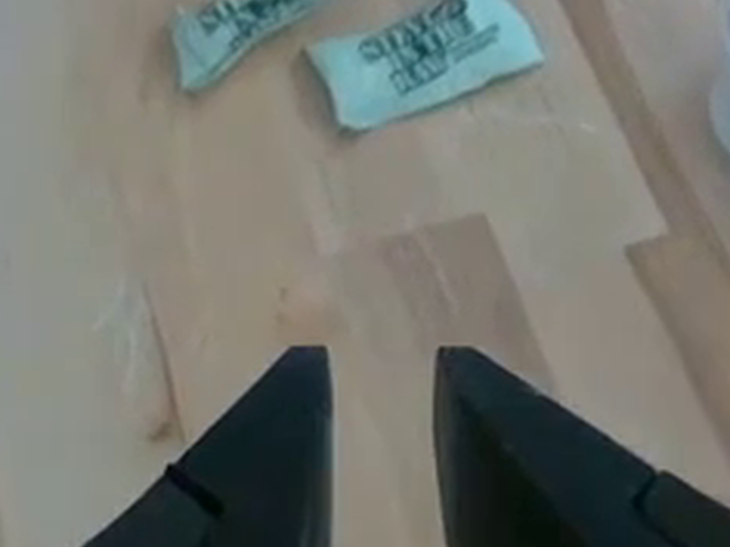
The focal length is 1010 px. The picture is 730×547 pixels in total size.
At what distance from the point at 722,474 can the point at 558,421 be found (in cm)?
17.0

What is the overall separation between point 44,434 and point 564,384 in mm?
124

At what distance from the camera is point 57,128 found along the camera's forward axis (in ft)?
0.864

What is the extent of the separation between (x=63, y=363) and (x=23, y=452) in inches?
0.90

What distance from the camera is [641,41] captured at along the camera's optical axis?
11.07 inches

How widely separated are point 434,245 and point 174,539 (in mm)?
196

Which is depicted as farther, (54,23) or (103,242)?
(54,23)

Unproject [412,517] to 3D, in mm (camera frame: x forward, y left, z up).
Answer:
(234, -10, -56)

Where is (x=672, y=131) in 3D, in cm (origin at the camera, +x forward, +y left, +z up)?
(27.2, -8.1, 3.8)

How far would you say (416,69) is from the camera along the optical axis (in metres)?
0.269

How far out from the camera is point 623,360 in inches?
9.82

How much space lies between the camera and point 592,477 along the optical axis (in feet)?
0.254

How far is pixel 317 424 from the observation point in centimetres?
8.7

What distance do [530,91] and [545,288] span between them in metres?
0.056

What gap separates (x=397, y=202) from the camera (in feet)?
0.856

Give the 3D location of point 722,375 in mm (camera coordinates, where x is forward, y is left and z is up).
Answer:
(250, -86, -24)

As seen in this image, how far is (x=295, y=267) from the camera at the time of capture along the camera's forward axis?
25.3 centimetres

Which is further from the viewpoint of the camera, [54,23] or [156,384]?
[54,23]

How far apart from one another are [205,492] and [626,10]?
0.246m

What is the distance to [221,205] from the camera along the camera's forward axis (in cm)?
25.8
